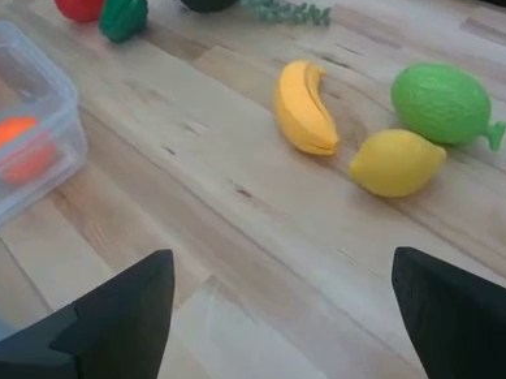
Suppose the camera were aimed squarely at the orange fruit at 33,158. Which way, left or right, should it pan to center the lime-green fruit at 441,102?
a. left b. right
b

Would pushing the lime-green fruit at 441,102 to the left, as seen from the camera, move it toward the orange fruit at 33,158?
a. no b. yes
b

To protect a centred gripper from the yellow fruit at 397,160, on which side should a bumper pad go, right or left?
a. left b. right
b

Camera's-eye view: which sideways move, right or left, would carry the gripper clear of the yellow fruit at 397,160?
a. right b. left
b

